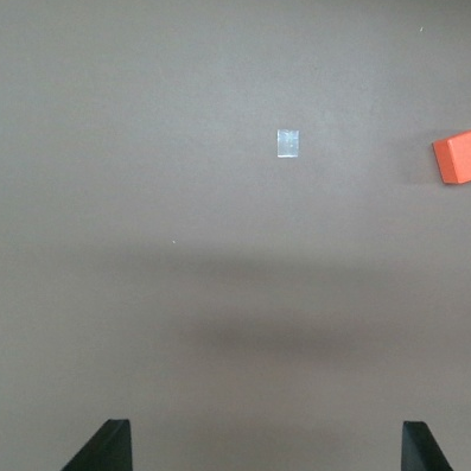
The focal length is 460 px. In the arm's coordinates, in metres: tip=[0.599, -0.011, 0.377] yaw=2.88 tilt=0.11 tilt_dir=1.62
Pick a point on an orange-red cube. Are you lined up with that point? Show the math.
Orange-red cube: pixel (468, 157)
Spot straight below the gripper: (276, 248)
Error right in the picture ≈ 0.202 m
Error up in the picture ≈ 0.101 m
Picture right, in the arm's axes = (cos(yaw), sin(yaw)) = (cos(2.88), sin(2.88)) = (-0.966, 0.259)
Picture up, in the arm's axes = (-sin(yaw), cos(yaw)) = (-0.259, -0.966)
Move = error right × picture right + error up × picture up = 0.202 × (-0.966, 0.259) + 0.101 × (-0.259, -0.966) = (-0.221, -0.045) m
Goal = tip + move = (0.599, -0.011) + (-0.221, -0.045) = (0.378, -0.056) m
Distance to move = √((-0.221)² + (-0.045)²) = 0.226 m
Lined up (within 0.02 m)? 0.226 ≥ 0.02, so no
